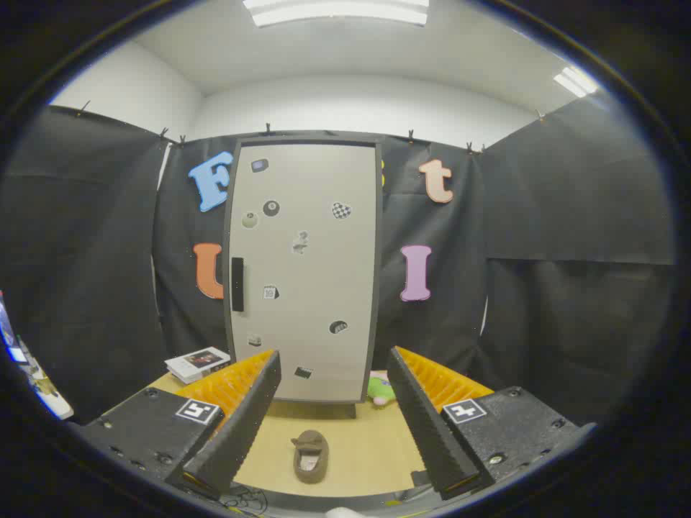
To blur out the black handle for privacy, which half of the image can stay sharp, left or right?

right

After a vertical flip (top swapped with bottom), which half of the image would the black handle be in, left or right?

left

